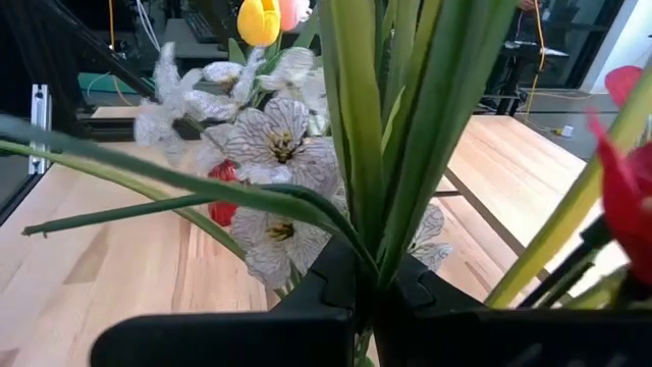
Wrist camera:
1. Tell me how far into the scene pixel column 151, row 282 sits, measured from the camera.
About 0.369 metres.
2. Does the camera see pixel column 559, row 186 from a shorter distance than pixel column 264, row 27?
Nope
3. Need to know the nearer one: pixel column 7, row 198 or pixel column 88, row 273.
It's pixel column 88, row 273.
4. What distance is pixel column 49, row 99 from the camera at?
Maybe 0.547 metres.
